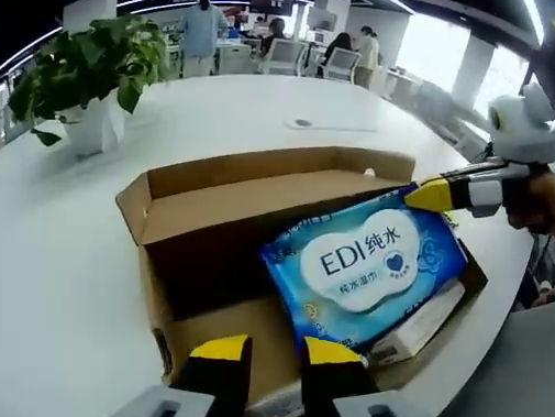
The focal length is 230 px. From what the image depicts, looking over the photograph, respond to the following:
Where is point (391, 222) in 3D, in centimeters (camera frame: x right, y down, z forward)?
(10.1, 1.1, 18.8)

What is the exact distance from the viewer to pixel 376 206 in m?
0.197

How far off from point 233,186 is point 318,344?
0.749ft

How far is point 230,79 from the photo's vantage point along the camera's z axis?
0.819 meters

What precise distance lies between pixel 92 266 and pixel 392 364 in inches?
13.71

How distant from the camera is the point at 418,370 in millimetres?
170

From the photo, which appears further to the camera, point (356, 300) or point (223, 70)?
point (223, 70)

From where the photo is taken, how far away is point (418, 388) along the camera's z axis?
154mm

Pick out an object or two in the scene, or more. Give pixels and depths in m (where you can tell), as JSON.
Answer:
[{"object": "potted plant", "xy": [96, 76]}, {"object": "brown shoe box", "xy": [203, 274], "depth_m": 0.186}]

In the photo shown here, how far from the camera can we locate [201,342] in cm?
17.5

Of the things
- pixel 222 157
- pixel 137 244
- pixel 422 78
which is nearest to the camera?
pixel 137 244

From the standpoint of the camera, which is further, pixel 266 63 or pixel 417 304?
pixel 266 63

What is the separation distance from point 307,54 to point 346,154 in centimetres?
346.1

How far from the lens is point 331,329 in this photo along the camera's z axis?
0.149m

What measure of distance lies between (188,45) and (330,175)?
260.5 cm

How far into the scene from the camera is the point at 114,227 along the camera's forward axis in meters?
0.254

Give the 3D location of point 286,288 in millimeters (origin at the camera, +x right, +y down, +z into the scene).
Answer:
(7, 60, 166)

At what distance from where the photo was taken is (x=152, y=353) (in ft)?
0.520
